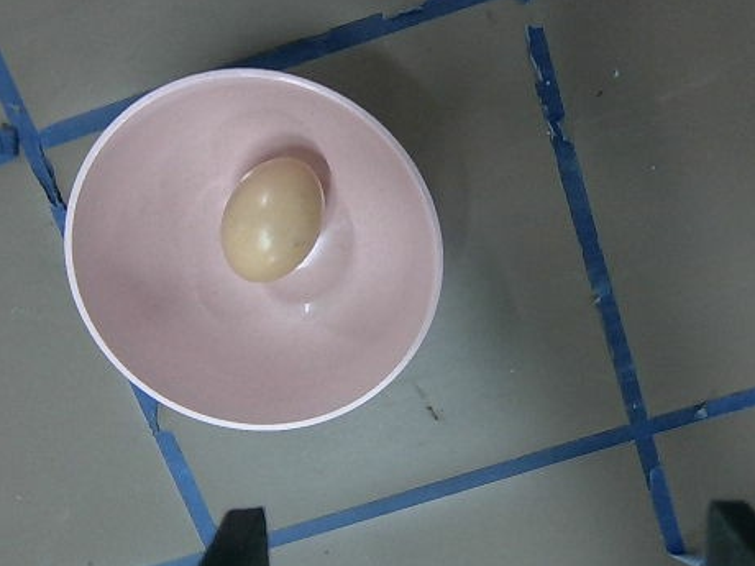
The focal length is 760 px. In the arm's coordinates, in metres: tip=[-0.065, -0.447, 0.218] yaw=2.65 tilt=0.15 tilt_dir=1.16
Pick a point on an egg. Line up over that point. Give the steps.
Egg: at (274, 209)
Going straight down, the gripper lands at: (442, 259)
Gap right in the picture ≈ -0.073 m
Gap up in the picture ≈ 0.033 m
Picture right, in the arm's axes = (cos(yaw), sin(yaw)) = (cos(2.65), sin(2.65)) = (-0.882, 0.472)
Picture up, in the arm's axes = (-sin(yaw), cos(yaw)) = (-0.472, -0.882)
Move = gap right · picture right + gap up · picture up = -0.073 · (-0.882, 0.472) + 0.033 · (-0.472, -0.882) = (0.049, -0.064) m
Goal = tip + move = (-0.065, -0.447) + (0.049, -0.064) = (-0.016, -0.511) m
Distance to move = √(0.049² + (-0.064)²) = 0.081 m
Lined up already (within 0.02 m)? 0.081 ≥ 0.02, so no
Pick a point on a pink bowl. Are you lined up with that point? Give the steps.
Pink bowl: at (284, 353)
Going straight down, the gripper lands at: (442, 259)
Gap right in the picture ≈ -0.075 m
Gap up in the picture ≈ -0.038 m
Picture right, in the arm's axes = (cos(yaw), sin(yaw)) = (cos(2.65), sin(2.65)) = (-0.882, 0.472)
Picture up, in the arm's axes = (-sin(yaw), cos(yaw)) = (-0.472, -0.882)
Move = gap right · picture right + gap up · picture up = -0.075 · (-0.882, 0.472) + (-0.038) · (-0.472, -0.882) = (0.084, -0.002) m
Goal = tip + move = (-0.065, -0.447) + (0.084, -0.002) = (0.019, -0.449) m
Distance to move = √(0.084² + (-0.002)²) = 0.084 m
Lined up (within 0.02 m)? 0.084 ≥ 0.02, so no
